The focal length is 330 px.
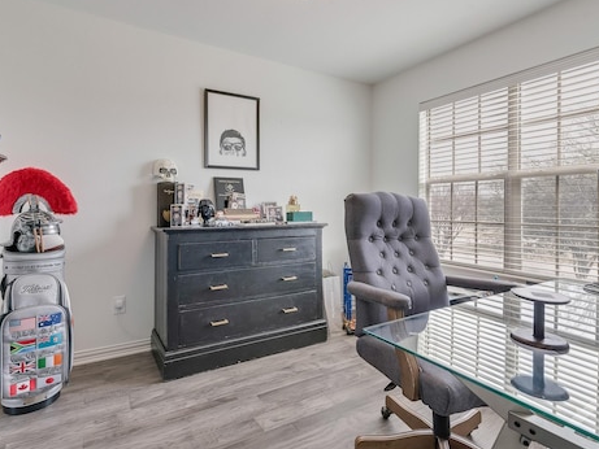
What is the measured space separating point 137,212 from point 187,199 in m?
0.40

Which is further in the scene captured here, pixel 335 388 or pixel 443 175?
pixel 443 175

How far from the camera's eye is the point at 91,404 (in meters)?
1.85

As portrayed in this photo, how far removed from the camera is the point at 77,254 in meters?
2.26

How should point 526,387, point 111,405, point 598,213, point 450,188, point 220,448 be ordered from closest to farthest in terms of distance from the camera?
point 526,387 → point 220,448 → point 111,405 → point 598,213 → point 450,188

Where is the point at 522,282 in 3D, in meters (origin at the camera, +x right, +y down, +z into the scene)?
(1.66, 0.42, 2.56)

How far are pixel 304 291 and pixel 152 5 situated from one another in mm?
2390

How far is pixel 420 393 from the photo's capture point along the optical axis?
3.93 feet

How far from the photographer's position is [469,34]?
8.59ft

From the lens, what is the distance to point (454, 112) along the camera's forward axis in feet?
9.81

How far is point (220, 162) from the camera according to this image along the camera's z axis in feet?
9.13

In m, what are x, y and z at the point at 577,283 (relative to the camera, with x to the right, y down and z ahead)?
(1.60, 0.33, 2.00)

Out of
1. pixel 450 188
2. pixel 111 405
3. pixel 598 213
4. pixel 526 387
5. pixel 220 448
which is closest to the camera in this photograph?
pixel 526 387

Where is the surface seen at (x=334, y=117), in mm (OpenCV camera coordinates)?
(366, -1163, 3480)

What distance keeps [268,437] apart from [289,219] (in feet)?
5.50

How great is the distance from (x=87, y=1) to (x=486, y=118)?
123 inches

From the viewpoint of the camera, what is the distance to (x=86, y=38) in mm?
2216

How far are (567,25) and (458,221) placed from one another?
5.17 ft

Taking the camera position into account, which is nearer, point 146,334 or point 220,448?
point 220,448

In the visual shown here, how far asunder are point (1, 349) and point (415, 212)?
238 centimetres

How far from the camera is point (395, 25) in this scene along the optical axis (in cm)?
246

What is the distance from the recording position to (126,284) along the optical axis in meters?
2.46

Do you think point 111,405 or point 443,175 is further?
point 443,175
